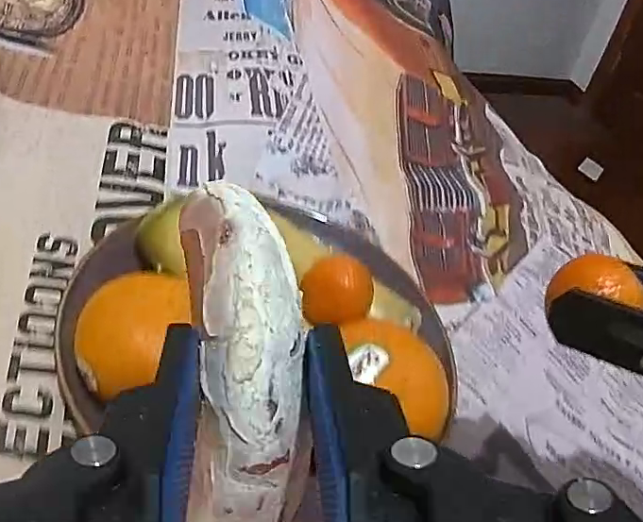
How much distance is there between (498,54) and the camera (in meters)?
1.879

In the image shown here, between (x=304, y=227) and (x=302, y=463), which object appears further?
(x=304, y=227)

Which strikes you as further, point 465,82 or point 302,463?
point 465,82

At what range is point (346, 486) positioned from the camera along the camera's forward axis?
3.08 inches

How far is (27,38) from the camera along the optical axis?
390 mm

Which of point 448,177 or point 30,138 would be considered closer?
point 30,138

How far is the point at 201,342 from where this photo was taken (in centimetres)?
11.5

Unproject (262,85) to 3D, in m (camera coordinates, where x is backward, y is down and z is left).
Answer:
(-0.443, -0.138, 0.045)

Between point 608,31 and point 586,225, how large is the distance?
1.928m

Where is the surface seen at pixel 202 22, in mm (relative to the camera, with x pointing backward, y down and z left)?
(-487, -216, 106)

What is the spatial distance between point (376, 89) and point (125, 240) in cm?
27.4

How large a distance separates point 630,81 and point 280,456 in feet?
7.430

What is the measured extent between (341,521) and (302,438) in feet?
0.129

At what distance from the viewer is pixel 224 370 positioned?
110mm

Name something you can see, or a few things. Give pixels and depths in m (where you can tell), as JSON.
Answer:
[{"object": "dark plate", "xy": [436, 332]}, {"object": "mandarin", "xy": [597, 280], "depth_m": 0.172}]

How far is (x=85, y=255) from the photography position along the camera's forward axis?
293 millimetres

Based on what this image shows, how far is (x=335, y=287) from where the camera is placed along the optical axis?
25.2 centimetres

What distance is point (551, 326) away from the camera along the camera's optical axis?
172 millimetres
